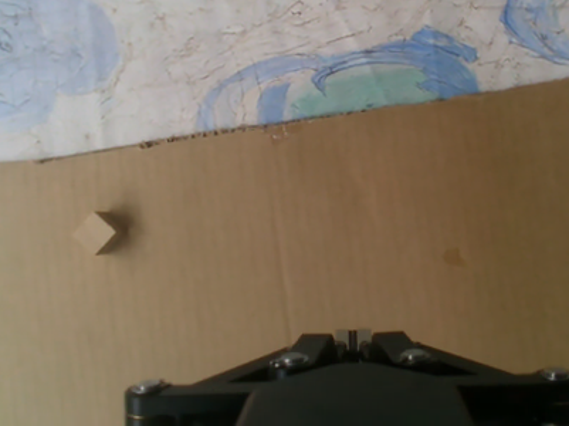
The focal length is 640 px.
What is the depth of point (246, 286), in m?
0.42
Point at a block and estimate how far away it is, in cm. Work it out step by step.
Position in the image: (98, 233)
Endpoints: (85, 217), (113, 246)
Apparent size = sqrt((113 - 85)^2 + (246 - 217)^2) = 40 px
Actual size: about 2.4 cm
Distance from the camera = focal length * actual size / apparent size = 640 * 2.4 / 40 = 38.4 cm
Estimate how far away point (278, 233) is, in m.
0.42
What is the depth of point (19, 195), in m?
0.42
